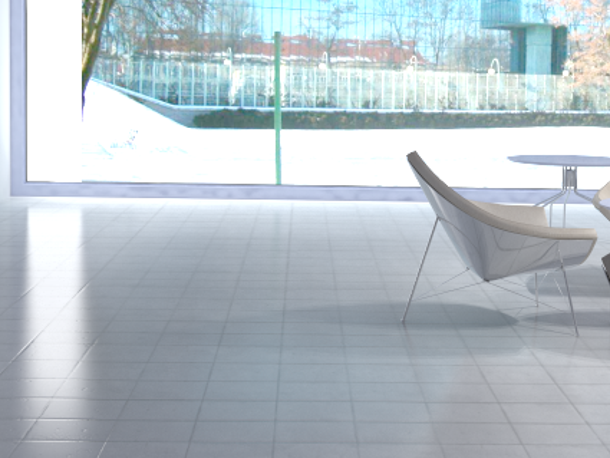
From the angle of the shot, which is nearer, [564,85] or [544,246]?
[544,246]

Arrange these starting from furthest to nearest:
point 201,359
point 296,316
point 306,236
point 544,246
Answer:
point 306,236
point 296,316
point 544,246
point 201,359

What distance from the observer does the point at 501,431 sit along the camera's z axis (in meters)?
3.99

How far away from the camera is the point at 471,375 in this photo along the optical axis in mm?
4696

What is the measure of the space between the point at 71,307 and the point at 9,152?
4855mm

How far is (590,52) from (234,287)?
6660 mm

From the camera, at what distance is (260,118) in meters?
12.1

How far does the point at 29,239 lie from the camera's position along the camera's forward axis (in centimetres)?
807

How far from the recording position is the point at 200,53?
39.4 feet

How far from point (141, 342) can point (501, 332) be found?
1.52m

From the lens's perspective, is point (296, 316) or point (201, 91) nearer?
point (296, 316)

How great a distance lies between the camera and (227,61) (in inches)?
473

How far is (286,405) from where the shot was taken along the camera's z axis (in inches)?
168

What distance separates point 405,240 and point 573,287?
1.84m

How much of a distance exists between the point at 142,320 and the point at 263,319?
1.73 ft

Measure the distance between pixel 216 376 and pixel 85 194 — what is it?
6131 mm

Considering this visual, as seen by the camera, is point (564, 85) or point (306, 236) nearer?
point (306, 236)

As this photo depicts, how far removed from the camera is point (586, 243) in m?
5.27

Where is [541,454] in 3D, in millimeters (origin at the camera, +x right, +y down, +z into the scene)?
(698, 663, 3760)

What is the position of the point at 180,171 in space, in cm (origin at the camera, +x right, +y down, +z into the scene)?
(-119, -55, 1215)

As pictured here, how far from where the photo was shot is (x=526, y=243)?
17.2 feet

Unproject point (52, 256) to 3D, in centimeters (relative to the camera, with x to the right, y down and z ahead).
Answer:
(-145, 15, 738)

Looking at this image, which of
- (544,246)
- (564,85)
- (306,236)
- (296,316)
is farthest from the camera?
(564,85)
